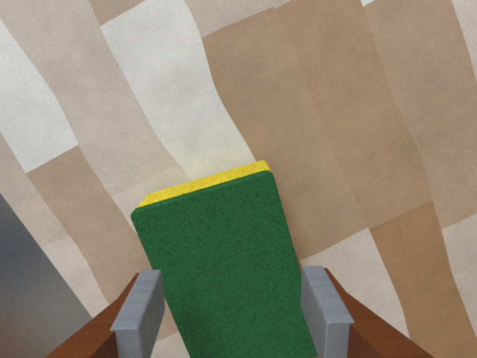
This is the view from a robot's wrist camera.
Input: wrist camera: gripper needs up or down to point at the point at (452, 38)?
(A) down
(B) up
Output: (B) up
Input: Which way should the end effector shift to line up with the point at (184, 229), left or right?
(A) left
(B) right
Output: (A) left
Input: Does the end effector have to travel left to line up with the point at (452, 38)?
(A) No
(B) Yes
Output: (A) No
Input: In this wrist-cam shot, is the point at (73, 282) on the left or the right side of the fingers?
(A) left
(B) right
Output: (A) left
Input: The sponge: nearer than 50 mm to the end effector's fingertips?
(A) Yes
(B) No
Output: (A) Yes
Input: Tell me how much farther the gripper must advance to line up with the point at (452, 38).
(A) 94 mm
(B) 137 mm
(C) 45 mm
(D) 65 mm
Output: (C) 45 mm
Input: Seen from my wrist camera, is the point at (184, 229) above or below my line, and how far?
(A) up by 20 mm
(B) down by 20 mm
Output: (A) up by 20 mm
